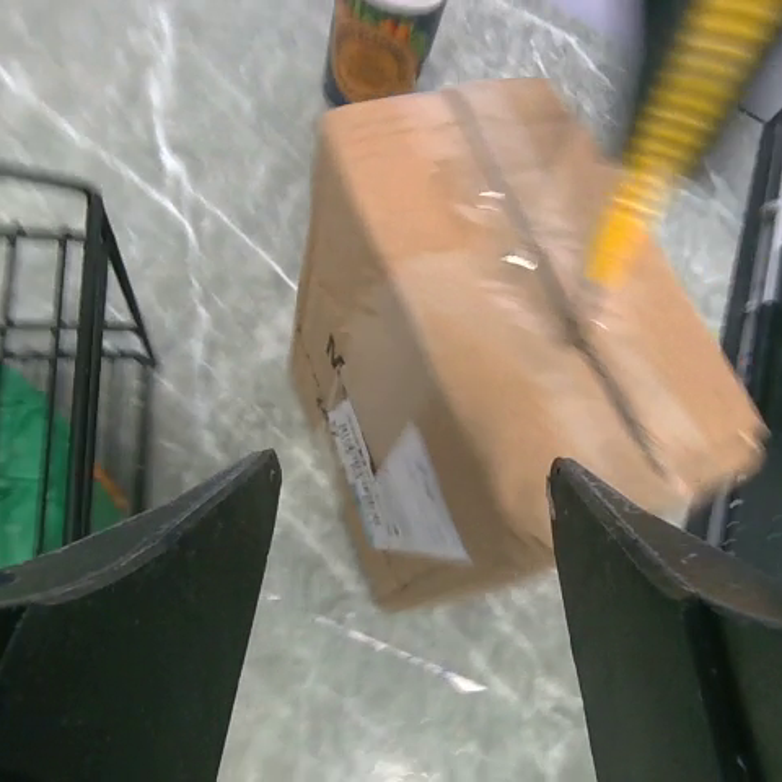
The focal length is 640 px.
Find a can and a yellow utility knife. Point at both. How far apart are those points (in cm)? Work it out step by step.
Can: pixel (380, 44), depth ≈ 42.6 cm
Yellow utility knife: pixel (720, 41), depth ≈ 13.3 cm
Difference in the image plane ≈ 18.9 cm
Depth difference = 42.6 − 13.3 = 29.3 cm
Total distance = √(difference in the image plane² + depth difference²) = √(18.9² + 29.3²) = 34.9 cm
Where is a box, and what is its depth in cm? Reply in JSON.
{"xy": [460, 199], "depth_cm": 21.5}
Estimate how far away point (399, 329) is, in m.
0.204
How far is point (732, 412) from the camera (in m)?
0.212
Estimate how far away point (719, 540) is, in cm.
46.1
